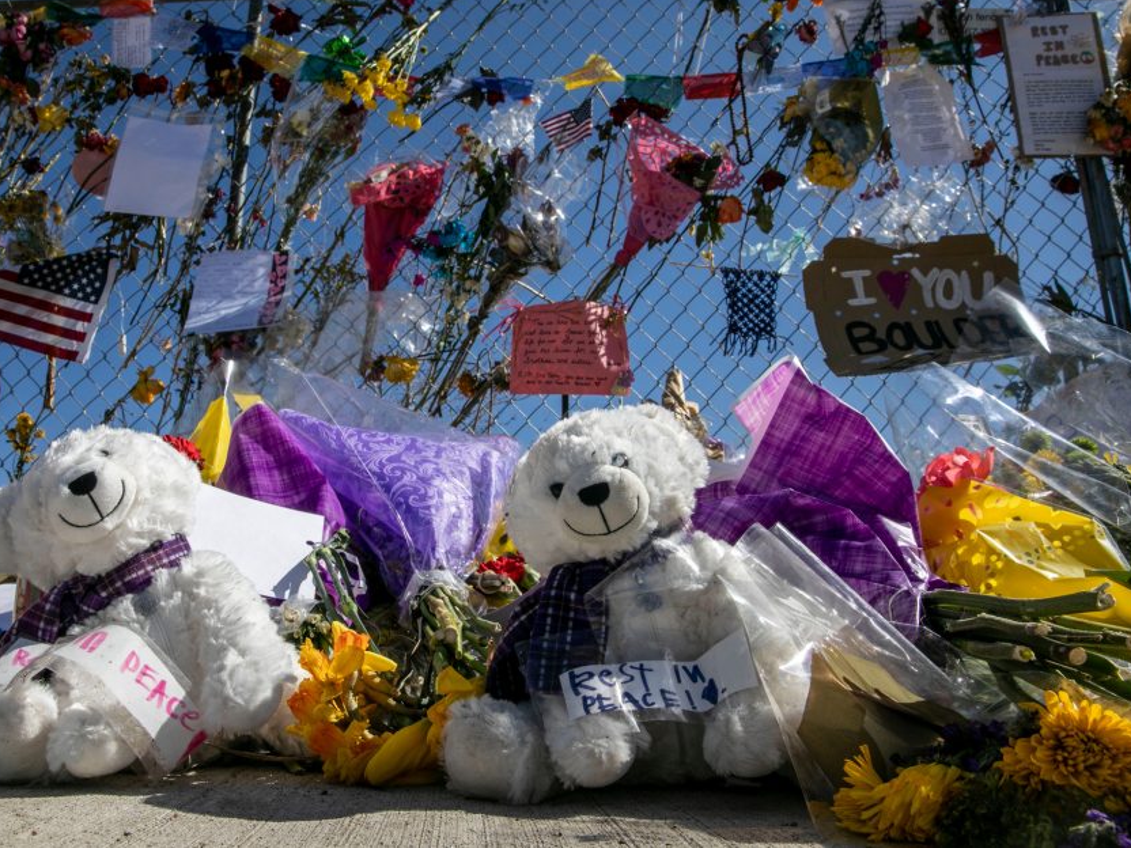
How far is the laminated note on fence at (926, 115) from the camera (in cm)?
260.5
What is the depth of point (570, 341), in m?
2.469
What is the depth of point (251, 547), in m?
1.572
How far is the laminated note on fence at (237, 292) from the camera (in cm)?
268.8
